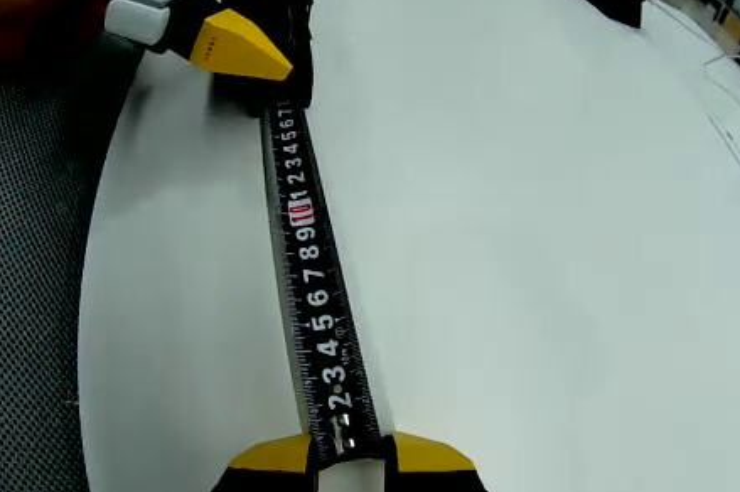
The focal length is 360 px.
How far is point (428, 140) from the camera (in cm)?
18.4
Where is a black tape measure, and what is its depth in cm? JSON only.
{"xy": [321, 331], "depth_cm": 12.3}
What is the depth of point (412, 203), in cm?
16.7
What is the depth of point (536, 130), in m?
0.190
